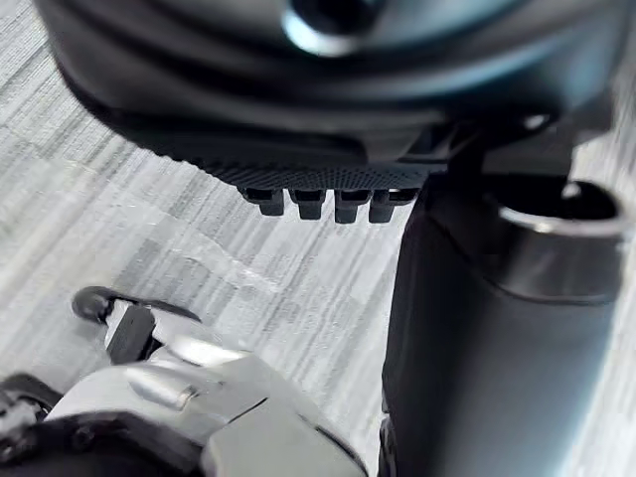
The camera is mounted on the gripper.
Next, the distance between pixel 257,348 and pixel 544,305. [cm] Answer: approx. 63.9 centimeters
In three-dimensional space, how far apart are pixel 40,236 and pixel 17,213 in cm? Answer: approx. 5.2 centimeters
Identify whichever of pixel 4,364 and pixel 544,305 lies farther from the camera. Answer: pixel 4,364
